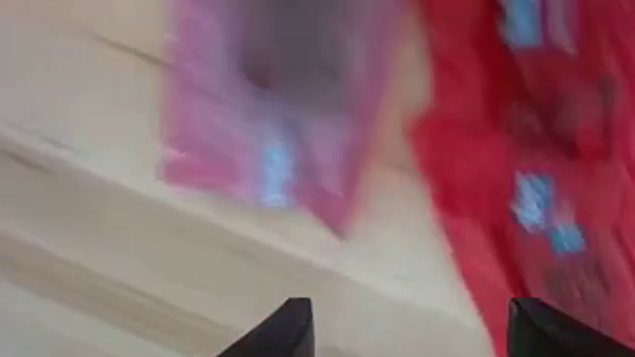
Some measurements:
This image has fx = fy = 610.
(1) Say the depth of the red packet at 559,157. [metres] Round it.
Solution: Close to 0.13 m.
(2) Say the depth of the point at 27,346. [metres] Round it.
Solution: Close to 0.26 m.
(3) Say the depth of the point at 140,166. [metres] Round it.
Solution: Close to 0.18 m.
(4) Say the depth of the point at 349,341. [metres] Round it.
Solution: Close to 0.20 m.
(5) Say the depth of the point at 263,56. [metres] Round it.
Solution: Close to 0.14 m.
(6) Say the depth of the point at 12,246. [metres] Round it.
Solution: Close to 0.22 m.
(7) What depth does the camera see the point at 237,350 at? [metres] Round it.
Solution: 0.08 m from the camera.
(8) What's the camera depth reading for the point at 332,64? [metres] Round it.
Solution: Somewhere near 0.13 m.
